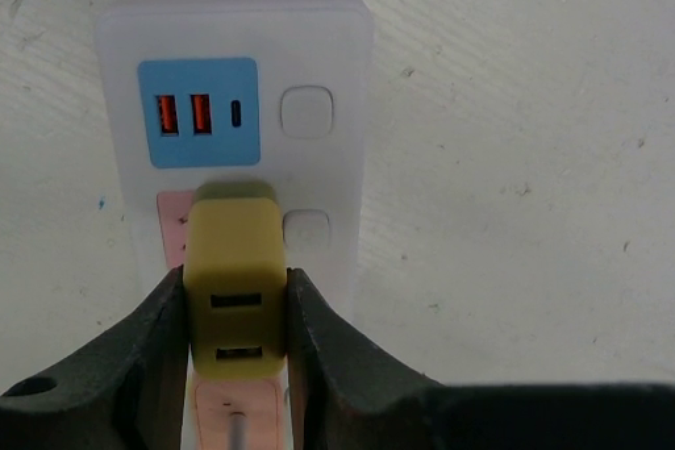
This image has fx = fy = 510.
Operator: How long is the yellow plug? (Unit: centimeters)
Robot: around 5.6 centimetres
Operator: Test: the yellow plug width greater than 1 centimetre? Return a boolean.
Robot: true
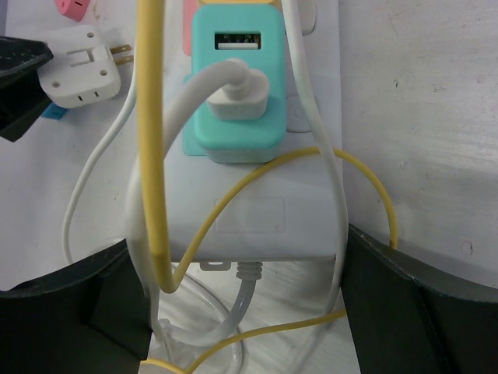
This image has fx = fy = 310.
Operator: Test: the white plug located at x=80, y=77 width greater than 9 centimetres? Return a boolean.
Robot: false
